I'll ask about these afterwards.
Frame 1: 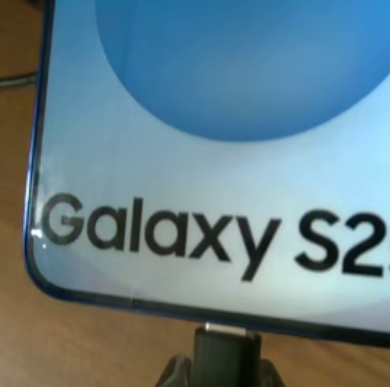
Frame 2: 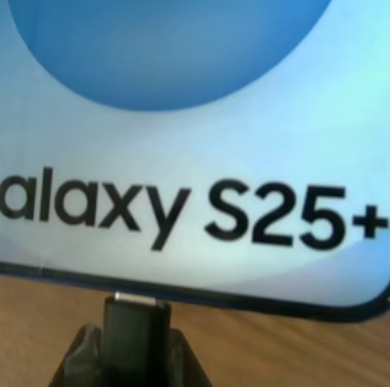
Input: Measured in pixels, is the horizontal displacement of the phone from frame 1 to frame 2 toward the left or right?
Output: left
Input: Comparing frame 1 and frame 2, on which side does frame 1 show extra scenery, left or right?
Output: left
